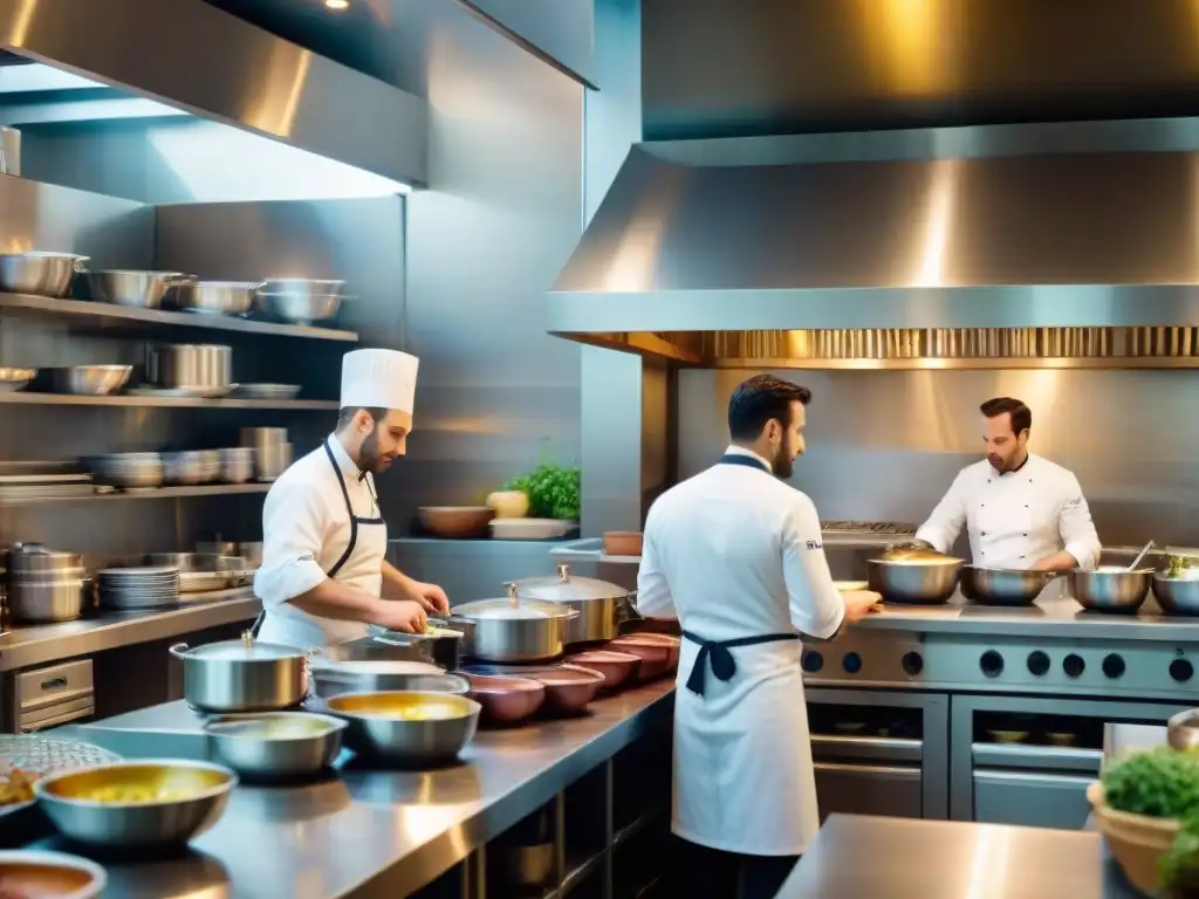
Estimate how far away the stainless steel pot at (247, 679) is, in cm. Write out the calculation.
Edge pixels: (183, 678), (309, 671)
True size ≈ 26.1 cm
Size in the image = √((309 − 183)² + (678 − 671)²) = 126 px
Focal length ≈ 1570 px
Depth = focal length × true size ÷ size in the image = 1570 × 26.1 ÷ 126 = 325.2 cm
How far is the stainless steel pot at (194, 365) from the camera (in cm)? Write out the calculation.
Edge pixels: (145, 367), (232, 369)
True size ≈ 34.1 cm
Size in the image = √((232 − 145)² + (369 − 367)²) = 87 px
Depth = focal length × true size ÷ size in the image = 1570 × 34.1 ÷ 87 = 615.4 cm
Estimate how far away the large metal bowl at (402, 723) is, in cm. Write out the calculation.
Edge pixels: (325, 710), (481, 710)
True size ≈ 30.9 cm
Size in the image = 481 − 325 = 156 px
Depth = focal length × true size ÷ size in the image = 1570 × 30.9 ÷ 156 = 311.0 cm
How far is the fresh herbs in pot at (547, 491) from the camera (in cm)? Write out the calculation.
Edge pixels: (506, 487), (580, 487)
True size ≈ 32.5 cm
Size in the image = 580 − 506 = 74 px
Depth = focal length × true size ÷ size in the image = 1570 × 32.5 ÷ 74 = 689.5 cm
